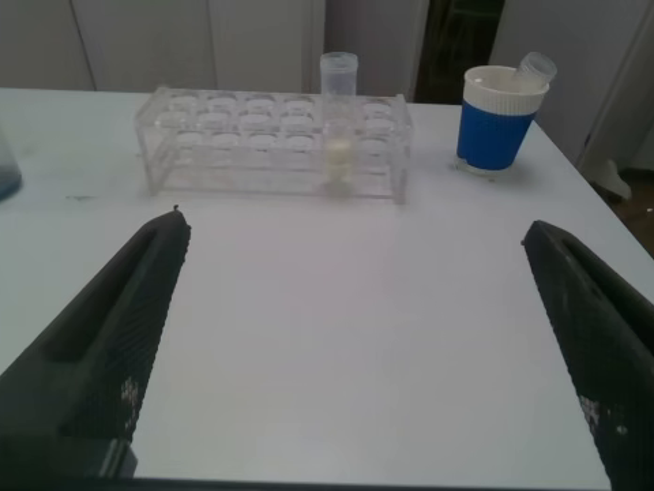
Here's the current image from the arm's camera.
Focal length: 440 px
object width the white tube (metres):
0.031
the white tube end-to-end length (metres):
0.124
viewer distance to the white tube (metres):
0.387
